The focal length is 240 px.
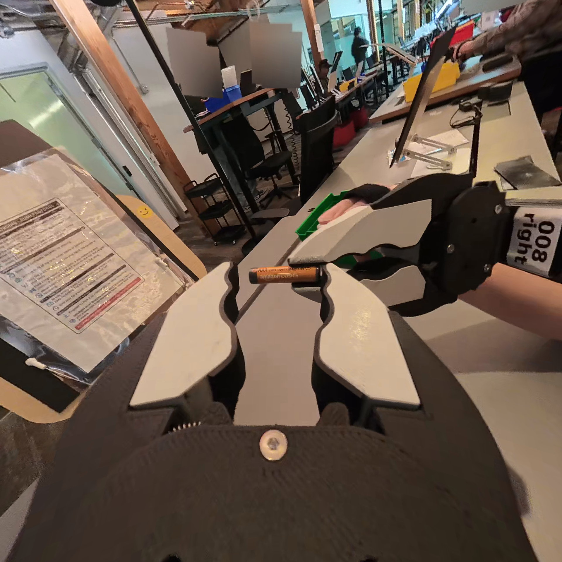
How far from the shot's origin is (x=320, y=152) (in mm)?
1234

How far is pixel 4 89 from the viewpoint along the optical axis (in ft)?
9.568

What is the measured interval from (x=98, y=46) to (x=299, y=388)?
3.348 meters

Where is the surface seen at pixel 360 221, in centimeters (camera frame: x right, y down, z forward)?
(4.5, -3.3, 13.2)

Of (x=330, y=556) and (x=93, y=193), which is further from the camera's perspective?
(x=93, y=193)

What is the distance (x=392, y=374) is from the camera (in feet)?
0.225

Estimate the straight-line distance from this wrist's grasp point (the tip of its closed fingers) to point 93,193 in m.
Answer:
0.430

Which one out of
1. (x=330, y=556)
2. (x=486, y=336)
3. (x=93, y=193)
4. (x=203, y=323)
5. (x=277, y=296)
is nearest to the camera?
(x=330, y=556)

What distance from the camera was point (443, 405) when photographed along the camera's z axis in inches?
2.41

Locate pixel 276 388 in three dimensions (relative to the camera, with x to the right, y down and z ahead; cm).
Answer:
(-0.7, 18.1, 39.8)

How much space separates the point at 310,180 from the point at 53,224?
1.105m

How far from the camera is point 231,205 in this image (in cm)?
259.1

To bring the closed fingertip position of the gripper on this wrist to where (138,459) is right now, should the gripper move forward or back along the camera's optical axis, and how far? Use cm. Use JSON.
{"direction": "back", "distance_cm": 9.7}

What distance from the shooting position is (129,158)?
354.6 cm

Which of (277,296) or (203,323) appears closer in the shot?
(203,323)

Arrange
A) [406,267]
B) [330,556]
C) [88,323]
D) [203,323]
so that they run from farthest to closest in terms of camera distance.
1. [88,323]
2. [406,267]
3. [203,323]
4. [330,556]

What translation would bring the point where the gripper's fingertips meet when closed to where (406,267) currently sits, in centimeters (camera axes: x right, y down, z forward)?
(8.1, 0.0, 0.7)

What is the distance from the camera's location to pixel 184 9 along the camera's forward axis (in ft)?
14.772

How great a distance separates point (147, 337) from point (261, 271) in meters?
0.071

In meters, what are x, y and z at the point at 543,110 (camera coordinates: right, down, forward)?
(1.593, -1.035, 1.432)

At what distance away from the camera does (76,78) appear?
132.62 inches

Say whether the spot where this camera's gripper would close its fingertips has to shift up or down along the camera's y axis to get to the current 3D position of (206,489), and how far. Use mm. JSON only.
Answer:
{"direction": "down", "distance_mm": 47}

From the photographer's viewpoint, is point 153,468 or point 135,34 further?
point 135,34

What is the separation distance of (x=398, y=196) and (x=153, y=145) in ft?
10.492

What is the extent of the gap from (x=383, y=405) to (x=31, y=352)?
46.3cm

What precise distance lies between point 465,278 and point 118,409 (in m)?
0.203

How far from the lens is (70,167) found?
1.257ft
